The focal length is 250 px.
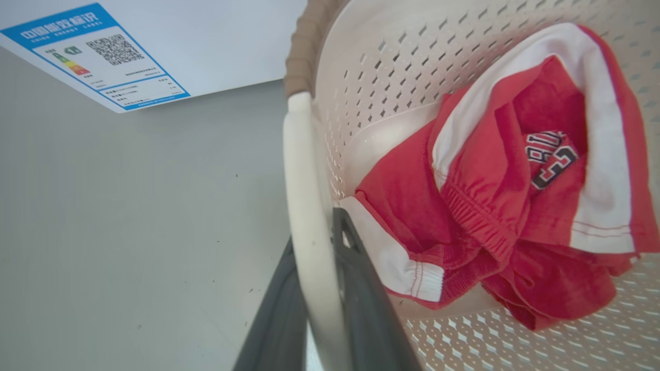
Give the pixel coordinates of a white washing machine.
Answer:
[216, 35]

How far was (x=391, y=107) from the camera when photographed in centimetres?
19.7

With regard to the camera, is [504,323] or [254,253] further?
[254,253]

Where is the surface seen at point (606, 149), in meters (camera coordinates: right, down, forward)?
(0.180, -0.031, 0.155)

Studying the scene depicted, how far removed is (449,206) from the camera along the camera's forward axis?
0.17 m

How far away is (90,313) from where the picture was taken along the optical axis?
0.23m

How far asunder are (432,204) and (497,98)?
0.270ft

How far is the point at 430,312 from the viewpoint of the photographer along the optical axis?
0.670 feet

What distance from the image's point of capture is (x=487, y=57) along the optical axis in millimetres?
176

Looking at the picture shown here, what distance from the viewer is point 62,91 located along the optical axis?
0.836 ft

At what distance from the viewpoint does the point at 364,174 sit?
211mm

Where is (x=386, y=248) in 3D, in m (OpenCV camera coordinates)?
(0.038, 0.034, 0.168)

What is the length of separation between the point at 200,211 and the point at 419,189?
0.656ft

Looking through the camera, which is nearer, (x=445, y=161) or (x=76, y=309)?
(x=445, y=161)

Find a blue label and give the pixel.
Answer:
(93, 56)

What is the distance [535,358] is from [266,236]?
0.747 ft

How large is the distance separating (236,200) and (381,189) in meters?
0.14

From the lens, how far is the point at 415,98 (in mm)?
198

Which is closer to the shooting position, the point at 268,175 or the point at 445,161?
the point at 445,161
